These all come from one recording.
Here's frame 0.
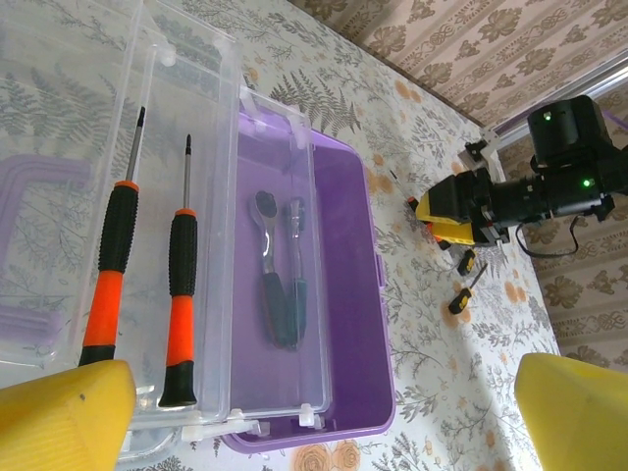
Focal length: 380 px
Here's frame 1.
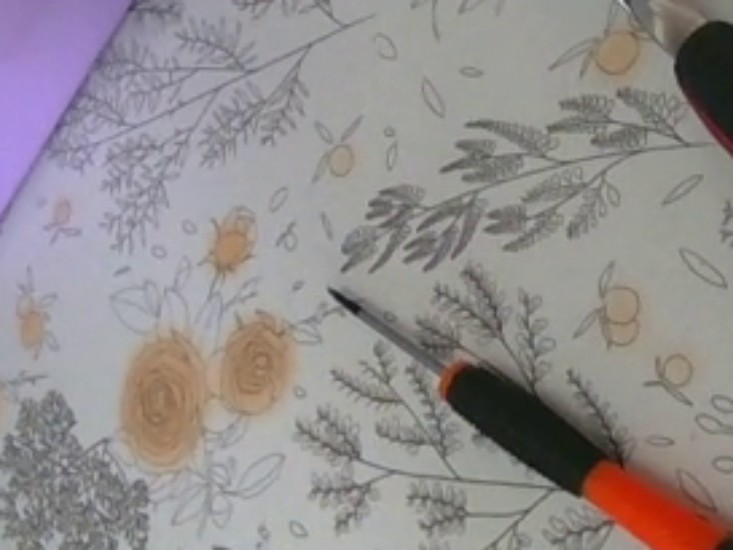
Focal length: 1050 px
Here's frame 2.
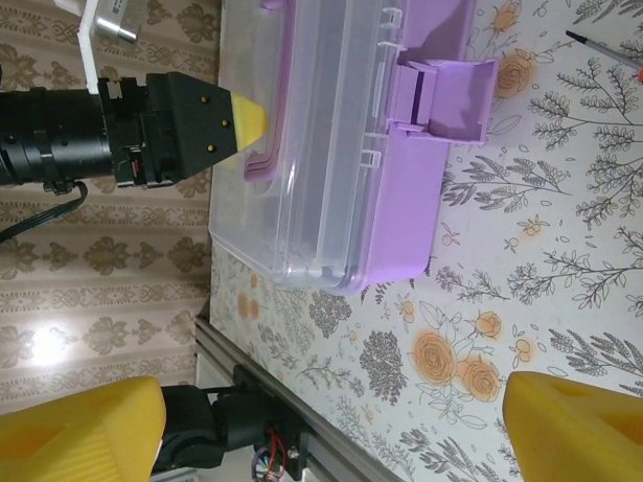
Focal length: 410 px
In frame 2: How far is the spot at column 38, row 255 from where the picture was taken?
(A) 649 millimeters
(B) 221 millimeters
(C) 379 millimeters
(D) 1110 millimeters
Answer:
A
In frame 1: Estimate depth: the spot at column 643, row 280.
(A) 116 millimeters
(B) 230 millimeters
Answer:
B
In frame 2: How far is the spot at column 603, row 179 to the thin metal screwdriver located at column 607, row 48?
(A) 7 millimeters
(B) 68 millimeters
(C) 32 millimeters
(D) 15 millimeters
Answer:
B
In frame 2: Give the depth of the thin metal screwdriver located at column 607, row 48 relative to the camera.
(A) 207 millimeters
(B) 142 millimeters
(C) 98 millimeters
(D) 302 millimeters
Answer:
A
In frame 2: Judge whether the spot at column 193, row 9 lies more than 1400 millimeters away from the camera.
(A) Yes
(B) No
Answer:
B
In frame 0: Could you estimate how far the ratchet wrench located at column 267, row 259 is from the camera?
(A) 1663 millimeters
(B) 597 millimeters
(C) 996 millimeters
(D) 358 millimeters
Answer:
D
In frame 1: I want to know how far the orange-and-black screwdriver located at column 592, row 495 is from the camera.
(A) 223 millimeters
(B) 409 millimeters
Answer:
A
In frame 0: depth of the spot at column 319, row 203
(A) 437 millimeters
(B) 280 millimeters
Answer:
A
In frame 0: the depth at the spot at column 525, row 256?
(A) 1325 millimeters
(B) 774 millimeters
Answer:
B
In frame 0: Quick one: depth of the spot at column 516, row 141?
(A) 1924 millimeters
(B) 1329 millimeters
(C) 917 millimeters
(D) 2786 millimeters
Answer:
C
